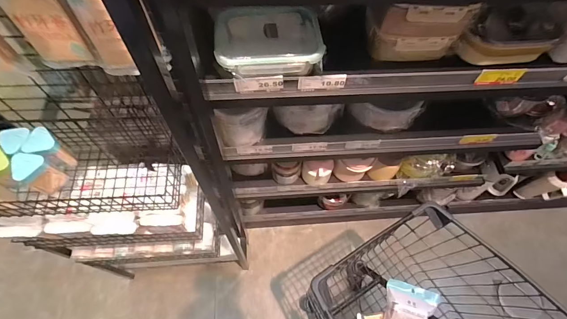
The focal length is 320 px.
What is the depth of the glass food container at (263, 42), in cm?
62.1
